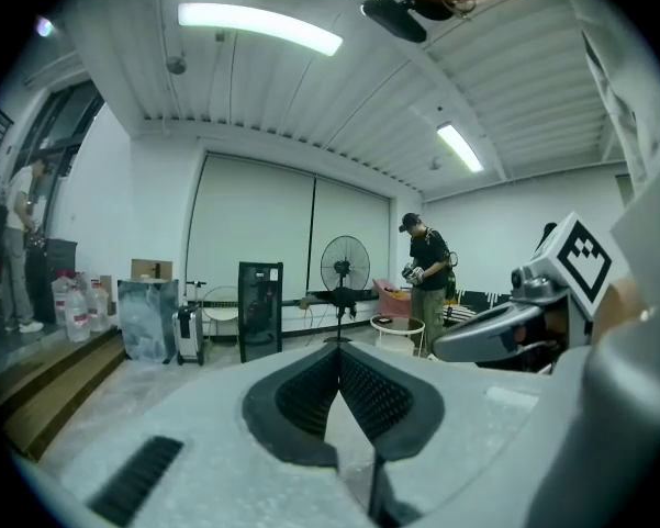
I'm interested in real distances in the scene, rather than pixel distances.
Q: The spot at (261, 343) to the spot at (356, 178), how far?
A: 284cm
Q: depth check: the standing fan @ (345, 265) vs the spot at (261, 343), which is farther
A: the standing fan @ (345, 265)
Q: How far is the spot at (221, 180) from me, looking through this camera?
A: 201cm
